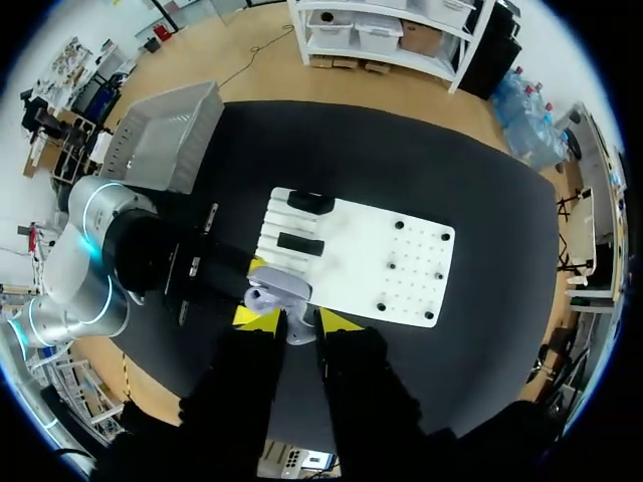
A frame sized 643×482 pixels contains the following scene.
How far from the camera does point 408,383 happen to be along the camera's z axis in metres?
0.257

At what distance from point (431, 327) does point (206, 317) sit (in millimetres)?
371

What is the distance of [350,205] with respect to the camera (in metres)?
0.305

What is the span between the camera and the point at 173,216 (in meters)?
0.356

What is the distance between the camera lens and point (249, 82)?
131.2 centimetres

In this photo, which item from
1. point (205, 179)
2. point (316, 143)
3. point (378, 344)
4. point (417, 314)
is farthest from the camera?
point (205, 179)

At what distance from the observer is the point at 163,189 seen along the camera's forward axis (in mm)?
282

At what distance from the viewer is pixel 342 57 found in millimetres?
1172

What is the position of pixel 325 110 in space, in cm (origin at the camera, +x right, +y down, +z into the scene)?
(3.1, -22.6, 34.2)

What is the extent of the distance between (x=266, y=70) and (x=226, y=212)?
5.301 feet

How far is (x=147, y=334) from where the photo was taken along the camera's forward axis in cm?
33.4

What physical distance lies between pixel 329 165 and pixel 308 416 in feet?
1.432

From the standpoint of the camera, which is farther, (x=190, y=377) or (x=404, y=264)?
(x=190, y=377)

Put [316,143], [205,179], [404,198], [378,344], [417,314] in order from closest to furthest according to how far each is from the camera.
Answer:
1. [378,344]
2. [417,314]
3. [404,198]
4. [316,143]
5. [205,179]

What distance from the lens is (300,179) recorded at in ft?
1.079

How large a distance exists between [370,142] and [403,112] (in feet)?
3.666

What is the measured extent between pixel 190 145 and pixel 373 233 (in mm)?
340

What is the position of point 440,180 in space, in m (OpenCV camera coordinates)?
(0.218, -0.089, 0.294)

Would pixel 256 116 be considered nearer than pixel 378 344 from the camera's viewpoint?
No

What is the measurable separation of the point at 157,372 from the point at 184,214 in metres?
0.382

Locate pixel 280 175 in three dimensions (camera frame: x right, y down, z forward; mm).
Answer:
(-45, -96, 335)

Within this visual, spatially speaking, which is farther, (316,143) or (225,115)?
(225,115)

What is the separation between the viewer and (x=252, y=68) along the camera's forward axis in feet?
4.396
